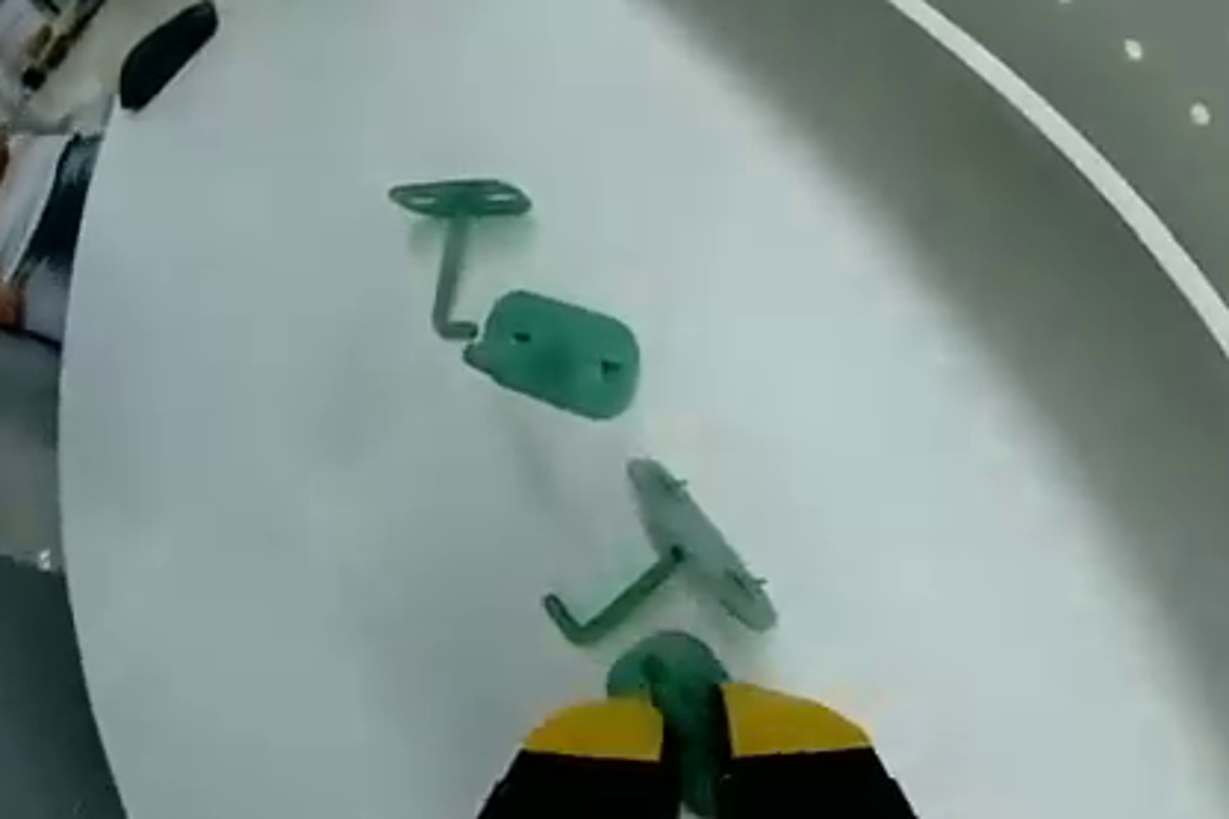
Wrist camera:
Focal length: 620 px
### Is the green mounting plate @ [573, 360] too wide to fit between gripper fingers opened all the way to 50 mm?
no

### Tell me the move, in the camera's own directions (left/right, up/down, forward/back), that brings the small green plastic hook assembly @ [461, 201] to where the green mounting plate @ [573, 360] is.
right: 39 mm, then down: 49 mm, then back: 18 mm

